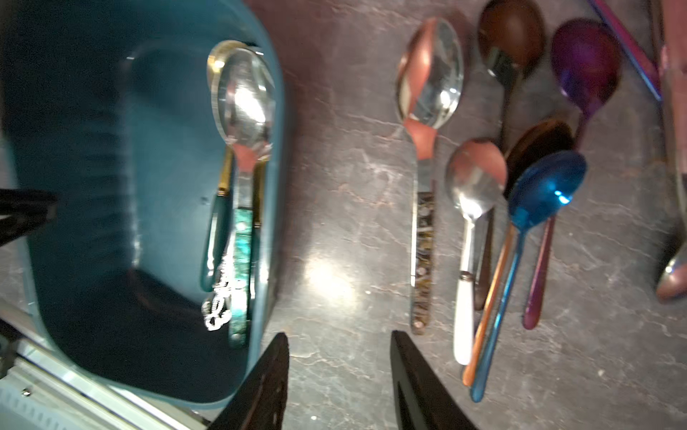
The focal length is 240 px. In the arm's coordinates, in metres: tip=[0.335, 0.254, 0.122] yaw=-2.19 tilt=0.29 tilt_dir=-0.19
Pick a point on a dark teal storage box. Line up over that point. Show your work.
Dark teal storage box: pixel (111, 136)
Where the gripper would land: (356, 248)
Error right in the image ≈ -0.196 m
Error up in the image ≈ 0.084 m
Image right, in the arm's axes = (cos(yaw), sin(yaw)) = (cos(-2.19), sin(-2.19)) = (-0.580, -0.814)
Image up, in the arm's axes = (-sin(yaw), cos(yaw)) = (0.814, -0.580)
Move = error right * image right + error up * image up = -0.196 * (-0.580, -0.814) + 0.084 * (0.814, -0.580) = (0.182, 0.111) m
Target = tip + move = (0.335, 0.254) + (0.182, 0.111) = (0.517, 0.365) m
Distance to move = sqrt(0.182^2 + 0.111^2) = 0.213 m
Already lined up (within 0.02 m)? 0.213 >= 0.02, so no
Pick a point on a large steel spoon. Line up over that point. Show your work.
Large steel spoon: pixel (433, 63)
Where the gripper would land: (356, 248)
Error right in the image ≈ 0.045 m
Error up in the image ≈ 0.120 m
Image right, in the arm's axes = (cos(yaw), sin(yaw)) = (cos(-2.19), sin(-2.19)) = (-0.580, -0.814)
Image up, in the arm's axes = (-sin(yaw), cos(yaw)) = (0.814, -0.580)
Move = error right * image right + error up * image up = 0.045 * (-0.580, -0.814) + 0.120 * (0.814, -0.580) = (0.072, -0.106) m
Target = tip + move = (0.335, 0.254) + (0.072, -0.106) = (0.407, 0.148) m
Distance to move = sqrt(0.072^2 + (-0.106)^2) = 0.128 m
Already lined up (within 0.02 m)? 0.128 >= 0.02, so no
